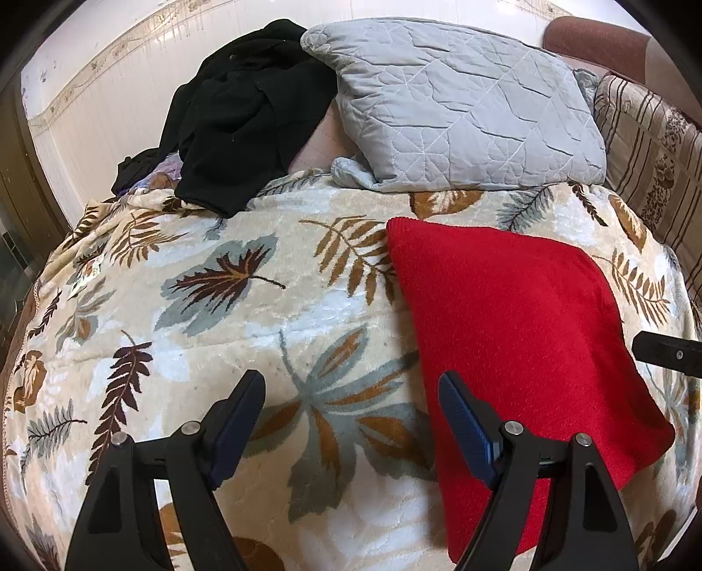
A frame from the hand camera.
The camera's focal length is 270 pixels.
quick check: the point at (x=379, y=484) or the point at (x=227, y=323) closer to cam? point at (x=379, y=484)
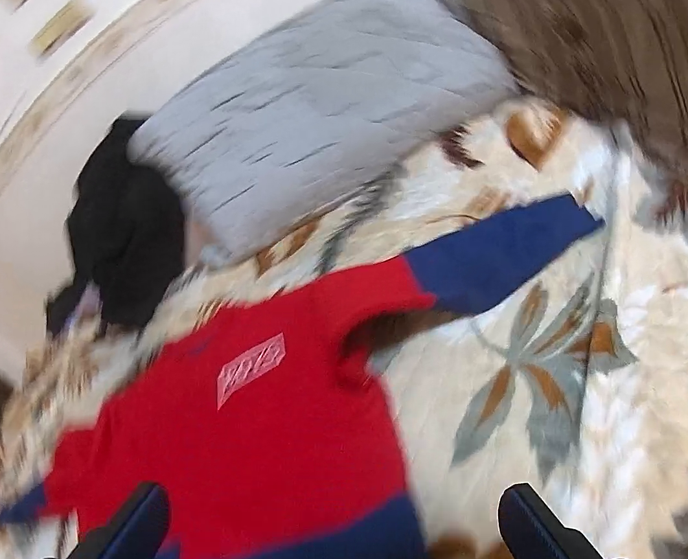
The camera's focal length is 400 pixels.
quick check: the point at (x=497, y=385) or the point at (x=189, y=319) closer to cam? point at (x=497, y=385)
